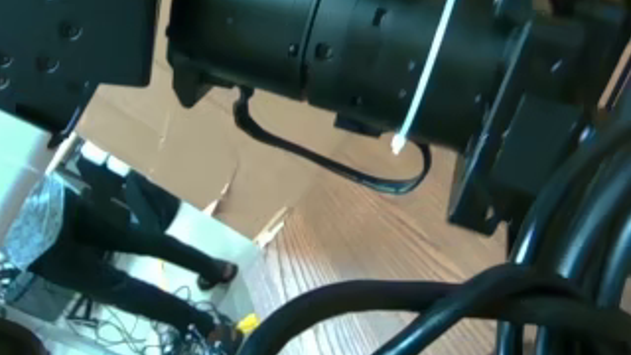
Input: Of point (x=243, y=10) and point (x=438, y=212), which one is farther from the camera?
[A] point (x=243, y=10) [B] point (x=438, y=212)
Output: B
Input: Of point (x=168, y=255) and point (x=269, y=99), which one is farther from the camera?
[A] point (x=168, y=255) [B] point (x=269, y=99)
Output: A
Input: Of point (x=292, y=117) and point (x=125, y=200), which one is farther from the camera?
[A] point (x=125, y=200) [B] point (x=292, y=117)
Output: A
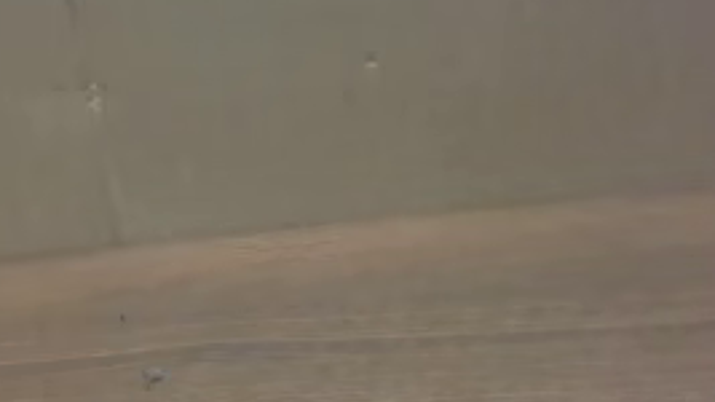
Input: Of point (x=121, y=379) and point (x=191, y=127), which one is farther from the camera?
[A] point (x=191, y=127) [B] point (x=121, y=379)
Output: A
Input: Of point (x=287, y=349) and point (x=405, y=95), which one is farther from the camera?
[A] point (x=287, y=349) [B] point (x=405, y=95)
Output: B
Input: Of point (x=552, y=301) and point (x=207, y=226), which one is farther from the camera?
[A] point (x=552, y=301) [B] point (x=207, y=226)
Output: B
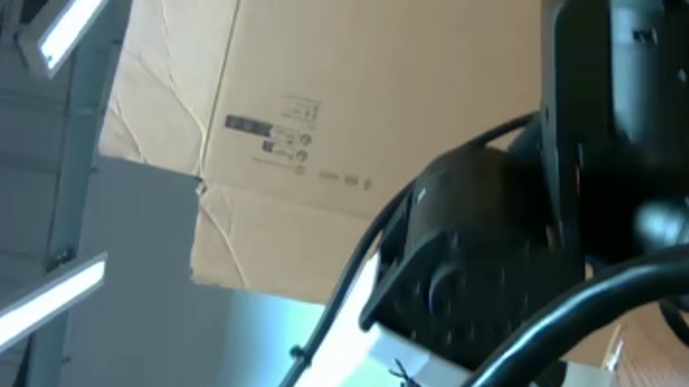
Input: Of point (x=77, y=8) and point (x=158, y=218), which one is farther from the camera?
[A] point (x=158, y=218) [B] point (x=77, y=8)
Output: A
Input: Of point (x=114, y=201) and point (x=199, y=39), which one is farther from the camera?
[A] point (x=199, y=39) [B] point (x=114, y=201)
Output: B
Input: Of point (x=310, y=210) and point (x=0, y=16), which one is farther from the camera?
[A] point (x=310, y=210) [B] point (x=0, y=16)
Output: B
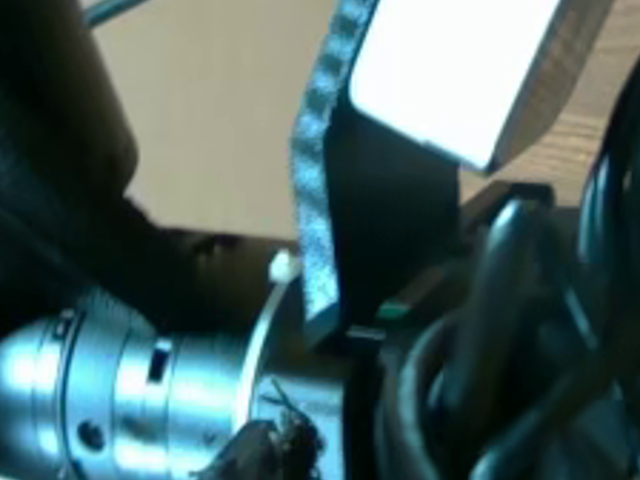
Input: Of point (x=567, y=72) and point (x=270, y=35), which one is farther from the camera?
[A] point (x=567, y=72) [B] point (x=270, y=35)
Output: B
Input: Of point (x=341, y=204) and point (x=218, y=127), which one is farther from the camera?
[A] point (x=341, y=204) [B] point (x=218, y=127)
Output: B
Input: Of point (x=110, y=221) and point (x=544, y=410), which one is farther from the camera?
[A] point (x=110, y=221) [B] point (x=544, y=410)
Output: A
